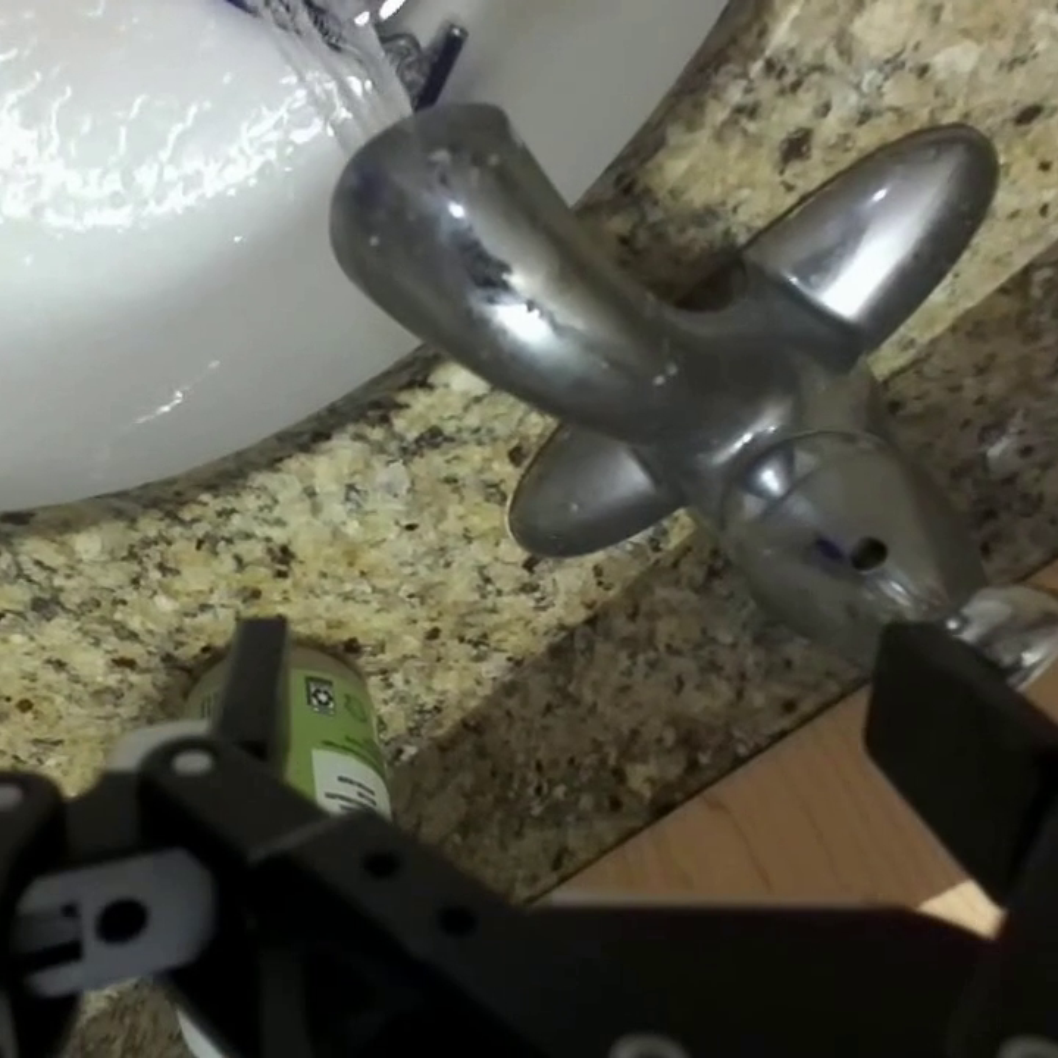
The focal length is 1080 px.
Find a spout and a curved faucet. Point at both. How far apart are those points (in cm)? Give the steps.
Spout: at (469, 254), depth ≈ 19.1 cm
Curved faucet: at (717, 406), depth ≈ 23.0 cm
Gap in the image plane ≈ 6.0 cm
Depth gap = 23.0 - 19.1 = 3.9 cm
Straight-line distance = √(gap in the image plane² + depth gap²) = √(6.0² + 3.9²) = 7.2 cm
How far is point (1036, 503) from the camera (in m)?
0.266
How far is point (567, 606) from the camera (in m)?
0.369
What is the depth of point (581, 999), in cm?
7.4
